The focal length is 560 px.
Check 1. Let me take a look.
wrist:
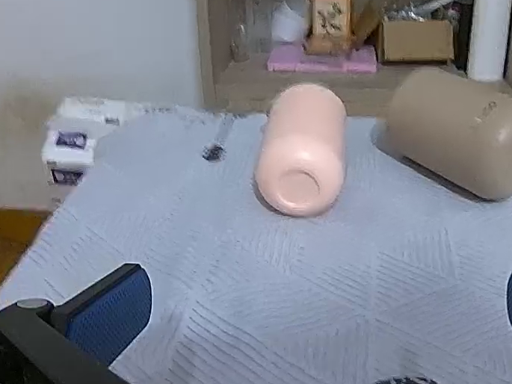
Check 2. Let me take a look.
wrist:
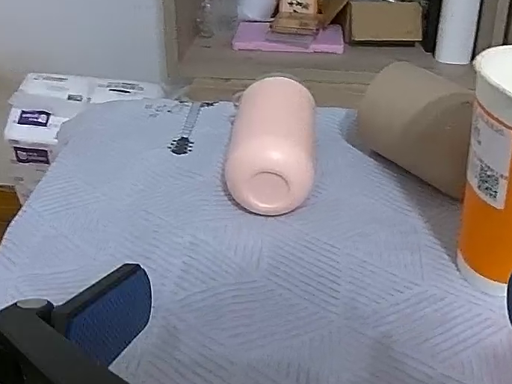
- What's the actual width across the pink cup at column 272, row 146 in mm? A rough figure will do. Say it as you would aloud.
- fifty-nine millimetres
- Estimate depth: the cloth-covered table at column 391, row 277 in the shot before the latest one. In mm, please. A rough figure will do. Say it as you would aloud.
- three hundred twenty-nine millimetres
